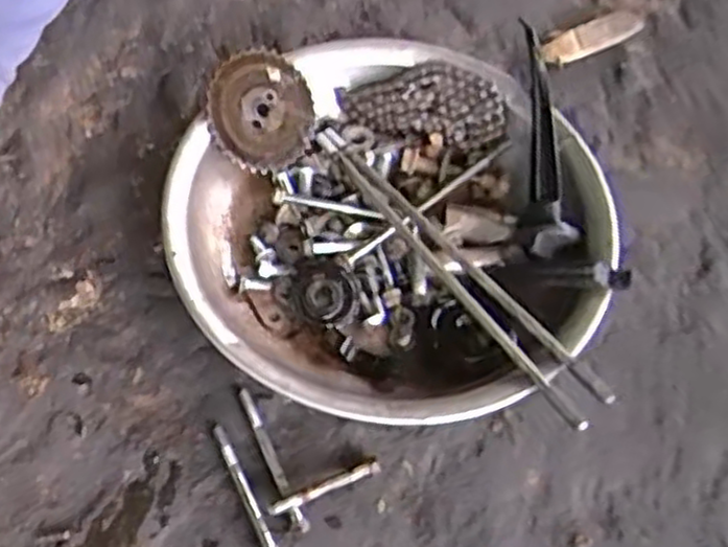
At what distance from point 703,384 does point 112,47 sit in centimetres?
36.6

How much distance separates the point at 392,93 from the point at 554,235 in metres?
0.116

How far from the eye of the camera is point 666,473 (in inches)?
14.96

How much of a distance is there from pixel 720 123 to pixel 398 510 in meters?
0.284

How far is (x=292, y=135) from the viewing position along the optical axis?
0.417 meters

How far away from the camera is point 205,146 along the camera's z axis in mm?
393

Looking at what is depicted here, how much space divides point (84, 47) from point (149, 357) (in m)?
0.205

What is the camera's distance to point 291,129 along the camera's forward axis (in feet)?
1.369

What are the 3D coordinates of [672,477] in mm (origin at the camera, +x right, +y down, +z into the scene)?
(132, 92, 379)

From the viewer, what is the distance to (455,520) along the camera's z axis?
0.356m

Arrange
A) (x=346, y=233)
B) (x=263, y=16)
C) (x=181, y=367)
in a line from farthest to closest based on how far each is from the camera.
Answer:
(x=263, y=16)
(x=346, y=233)
(x=181, y=367)

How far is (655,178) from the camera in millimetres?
464

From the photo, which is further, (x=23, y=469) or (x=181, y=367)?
(x=181, y=367)

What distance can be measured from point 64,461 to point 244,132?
0.189 meters

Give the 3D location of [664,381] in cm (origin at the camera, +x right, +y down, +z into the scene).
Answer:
(13.6, 5.2, 40.3)

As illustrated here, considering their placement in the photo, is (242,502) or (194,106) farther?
(194,106)

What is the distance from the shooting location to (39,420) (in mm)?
340

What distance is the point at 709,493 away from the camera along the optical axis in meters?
0.378

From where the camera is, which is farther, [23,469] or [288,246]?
[288,246]

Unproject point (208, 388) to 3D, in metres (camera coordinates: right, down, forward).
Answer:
(-0.076, 0.055, 0.359)

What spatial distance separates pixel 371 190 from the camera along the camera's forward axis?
410 millimetres

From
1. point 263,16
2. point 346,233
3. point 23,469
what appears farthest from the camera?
point 263,16

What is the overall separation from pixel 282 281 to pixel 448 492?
126 millimetres
